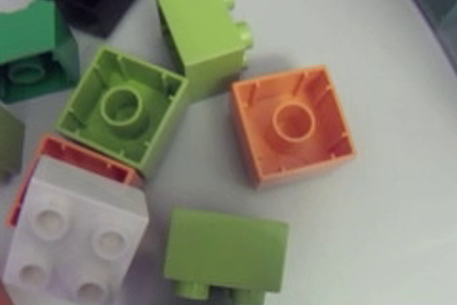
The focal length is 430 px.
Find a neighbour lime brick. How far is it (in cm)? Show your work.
Pixel: (223, 256)
Edges: (167, 247), (284, 262)
Size in pixels = sqrt((284 - 167)**2 + (262 - 247)**2) = 118 px
Physical size ~ 3.1 cm
Distance = focal length * physical size / size in pixels = 430 * 3.1 / 118 = 11.3 cm
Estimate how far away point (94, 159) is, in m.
0.124
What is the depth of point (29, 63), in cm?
12.7
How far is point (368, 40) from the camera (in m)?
0.157
